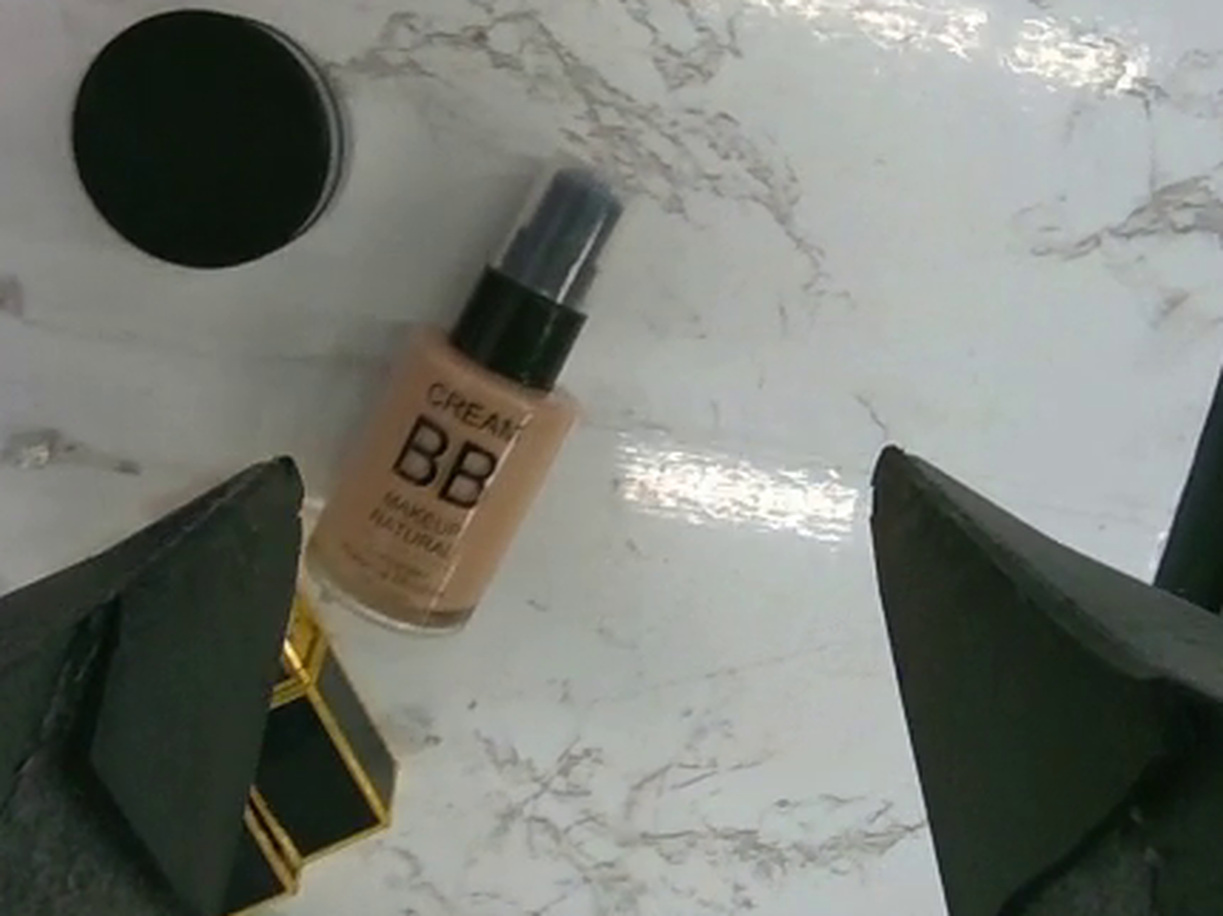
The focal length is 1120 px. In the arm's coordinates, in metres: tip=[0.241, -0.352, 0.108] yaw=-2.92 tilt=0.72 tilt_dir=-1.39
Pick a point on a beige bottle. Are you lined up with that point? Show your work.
Beige bottle: pixel (450, 465)
Where the gripper would land if it went straight down: (573, 361)
Error right in the image ≈ -0.023 m
Error up in the image ≈ -0.013 m
Image right, in the arm's axes = (cos(yaw), sin(yaw)) = (cos(-2.92), sin(-2.92)) = (-0.976, -0.220)
Image up, in the arm's axes = (-sin(yaw), cos(yaw)) = (0.220, -0.976)
Move = error right · image right + error up · image up = -0.023 · (-0.976, -0.220) + (-0.013) · (0.220, -0.976) = (0.020, 0.018) m
Target = tip + move = (0.241, -0.352) + (0.020, 0.018) = (0.261, -0.334) m
Distance to move = √(0.020² + 0.018²) = 0.027 m
Lined up (within 0.02 m)? 0.027 ≥ 0.02, so no
